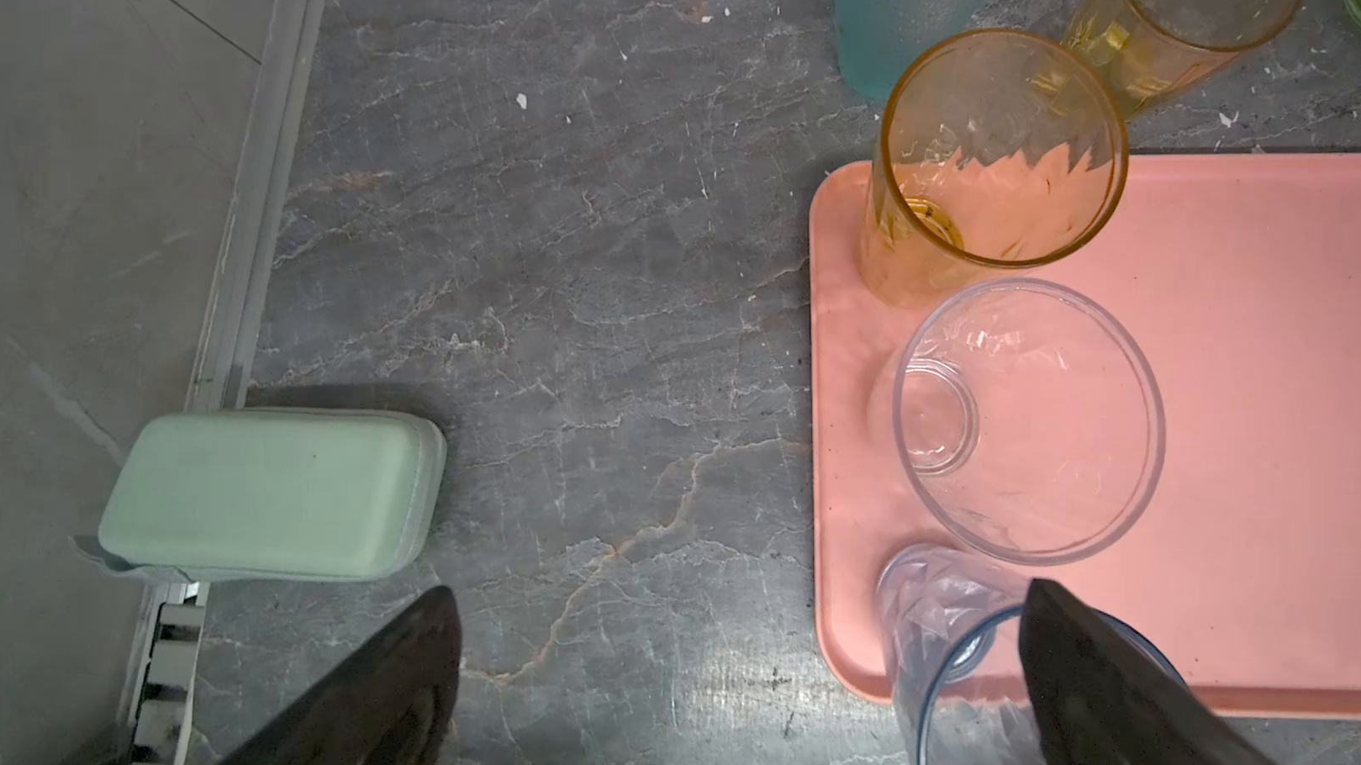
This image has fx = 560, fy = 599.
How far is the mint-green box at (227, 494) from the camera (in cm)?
29.5
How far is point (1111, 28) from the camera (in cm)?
27.4
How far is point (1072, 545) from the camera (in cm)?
17.1
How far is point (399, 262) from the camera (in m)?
0.348
